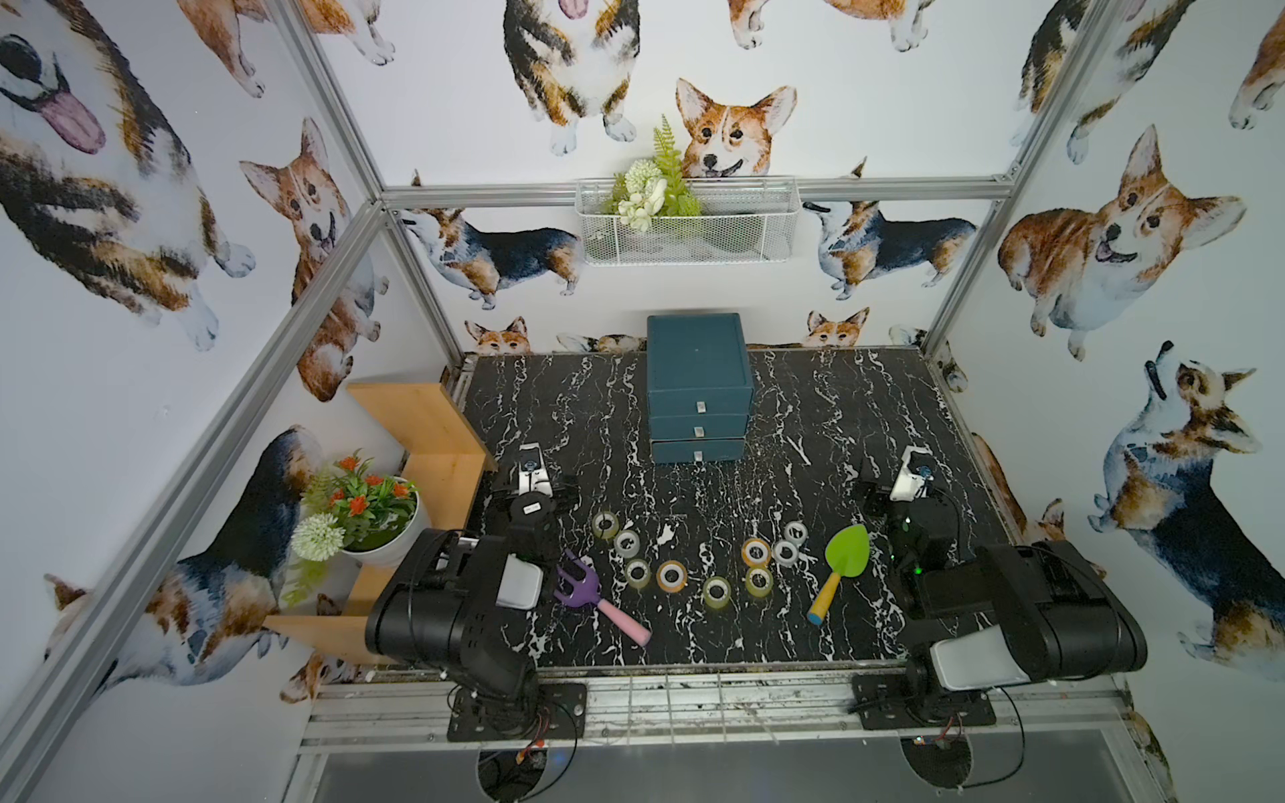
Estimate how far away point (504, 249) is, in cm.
104.7
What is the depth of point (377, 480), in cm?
76.7
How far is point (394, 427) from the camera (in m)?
0.890
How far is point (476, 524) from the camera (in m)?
0.946
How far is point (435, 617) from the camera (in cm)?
45.4
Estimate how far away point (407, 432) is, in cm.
90.1
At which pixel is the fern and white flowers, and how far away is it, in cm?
(645, 190), 80.7 cm
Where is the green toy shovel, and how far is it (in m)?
(848, 552), 0.916 m
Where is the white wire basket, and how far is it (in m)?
(741, 221), 0.862 m
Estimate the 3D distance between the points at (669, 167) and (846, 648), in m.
0.825
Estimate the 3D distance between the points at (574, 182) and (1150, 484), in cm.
101.9
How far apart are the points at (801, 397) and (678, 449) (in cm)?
33.7
